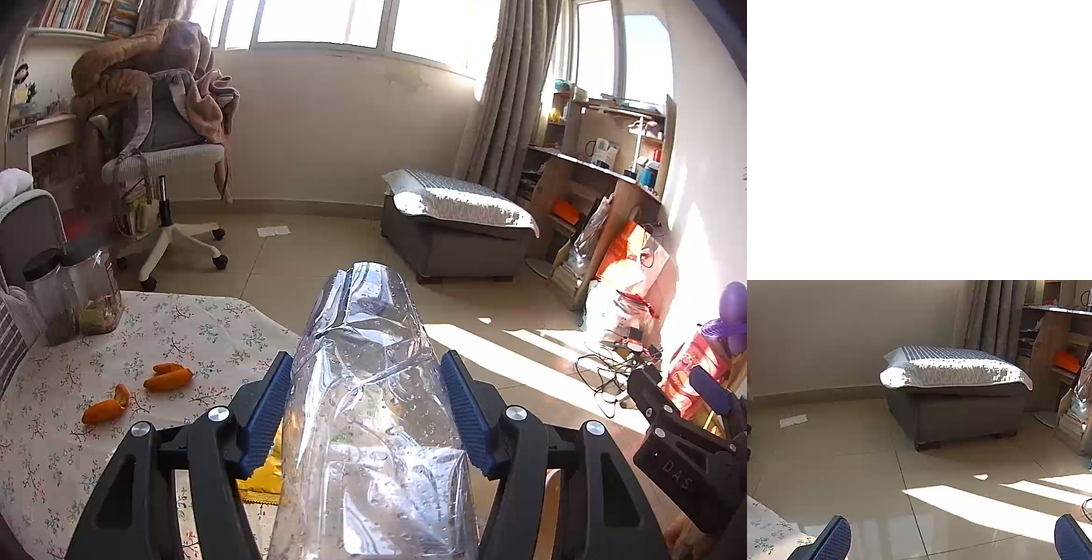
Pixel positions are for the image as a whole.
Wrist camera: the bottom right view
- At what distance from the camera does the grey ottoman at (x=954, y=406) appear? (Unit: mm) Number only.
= 1120
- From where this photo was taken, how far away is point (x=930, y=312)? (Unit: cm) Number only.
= 170.4
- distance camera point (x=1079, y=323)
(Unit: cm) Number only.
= 142.5
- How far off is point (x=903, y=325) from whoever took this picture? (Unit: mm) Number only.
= 1707
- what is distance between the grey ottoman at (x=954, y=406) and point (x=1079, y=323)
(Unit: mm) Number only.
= 1081
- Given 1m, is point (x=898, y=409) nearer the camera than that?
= no
